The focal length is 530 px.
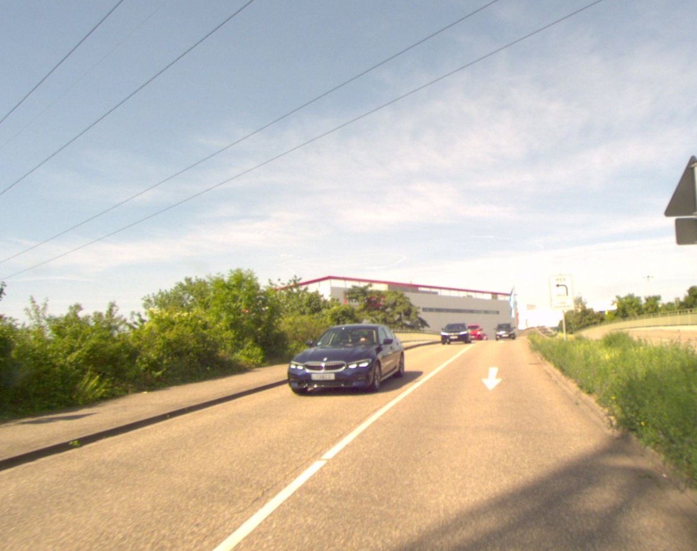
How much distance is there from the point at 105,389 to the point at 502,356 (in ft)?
42.7

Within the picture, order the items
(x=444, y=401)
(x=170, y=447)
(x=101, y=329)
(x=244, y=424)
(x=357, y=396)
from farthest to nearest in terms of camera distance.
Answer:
1. (x=101, y=329)
2. (x=357, y=396)
3. (x=444, y=401)
4. (x=244, y=424)
5. (x=170, y=447)

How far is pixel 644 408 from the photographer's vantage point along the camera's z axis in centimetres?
526

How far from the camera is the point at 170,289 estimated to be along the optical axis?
83.9 m

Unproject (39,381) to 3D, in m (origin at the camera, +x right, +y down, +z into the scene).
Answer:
(-5.46, 2.03, 11.27)

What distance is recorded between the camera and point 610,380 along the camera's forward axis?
633 centimetres

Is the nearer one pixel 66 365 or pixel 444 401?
pixel 444 401

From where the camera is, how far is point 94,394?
12.1 m

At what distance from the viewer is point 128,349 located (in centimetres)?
1462

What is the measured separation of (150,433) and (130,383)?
4464 millimetres

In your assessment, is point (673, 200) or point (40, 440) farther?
point (40, 440)

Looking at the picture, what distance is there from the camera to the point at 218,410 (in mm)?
10818

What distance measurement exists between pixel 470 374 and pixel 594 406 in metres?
6.42

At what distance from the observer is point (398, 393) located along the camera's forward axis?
38.4 feet

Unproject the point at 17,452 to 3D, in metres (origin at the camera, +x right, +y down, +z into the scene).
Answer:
(-4.03, 2.29, 7.74)

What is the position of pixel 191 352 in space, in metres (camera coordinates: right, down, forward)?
(-3.90, 2.13, 15.39)

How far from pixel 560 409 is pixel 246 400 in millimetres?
6694

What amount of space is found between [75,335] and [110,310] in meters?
0.94

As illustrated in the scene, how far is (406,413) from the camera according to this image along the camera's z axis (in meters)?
9.02

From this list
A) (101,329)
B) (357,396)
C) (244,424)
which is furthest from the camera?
(101,329)

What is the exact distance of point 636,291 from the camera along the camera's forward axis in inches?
2752

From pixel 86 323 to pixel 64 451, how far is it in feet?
21.3
